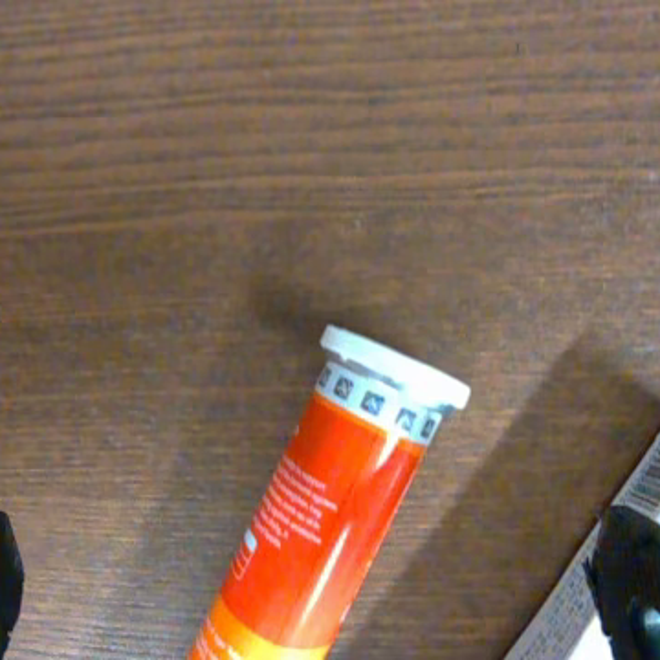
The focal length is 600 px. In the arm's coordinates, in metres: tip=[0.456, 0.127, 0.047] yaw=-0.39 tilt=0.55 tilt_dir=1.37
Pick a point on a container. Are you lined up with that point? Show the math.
Container: at (385, 396)
Spot straight below the gripper: (321, 507)
Gap right in the picture: about 0.012 m
Gap up in the picture: about 0.022 m
Picture right, in the arm's axes = (cos(yaw), sin(yaw)) = (cos(-0.39), sin(-0.39)) = (0.925, -0.380)
Picture up, in the arm's axes = (-sin(yaw), cos(yaw)) = (0.380, 0.925)
Move = gap right * picture right + gap up * picture up = 0.012 * (0.925, -0.380) + 0.022 * (0.380, 0.925) = (0.019, 0.016) m
Goal = tip + move = (0.456, 0.127) + (0.019, 0.016) = (0.475, 0.143) m
Length of the move = sqrt(0.019^2 + 0.016^2) = 0.025 m
Lined up (within 0.02 m)? 0.025 >= 0.02, so no
